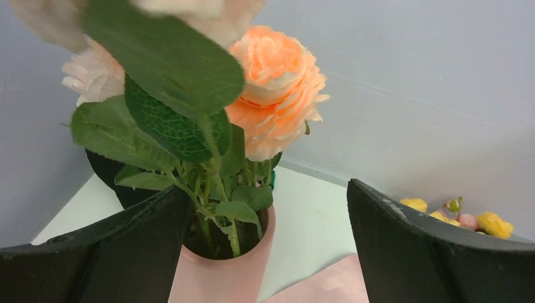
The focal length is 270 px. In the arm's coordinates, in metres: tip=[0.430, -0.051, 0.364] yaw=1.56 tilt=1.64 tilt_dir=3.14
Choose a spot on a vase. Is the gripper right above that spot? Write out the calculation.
Vase: pixel (217, 278)
Spot straight below the gripper: (247, 249)
Offset right in the picture ≈ -0.019 m
Offset up in the picture ≈ -0.017 m
Picture right, in the arm's axes = (cos(yaw), sin(yaw)) = (cos(1.56), sin(1.56)) = (0.011, 1.000)
Picture up, in the arm's axes = (-sin(yaw), cos(yaw)) = (-1.000, 0.011)
Move = offset right × picture right + offset up × picture up = -0.019 × (0.011, 1.000) + (-0.017) × (-1.000, 0.011) = (0.017, -0.019) m
New position = tip + move = (0.430, -0.051) + (0.017, -0.019) = (0.447, -0.070) m
Distance to move = √(0.017² + (-0.019)²) = 0.025 m
Lined up (within 0.02 m)? 0.025 ≥ 0.02, so no
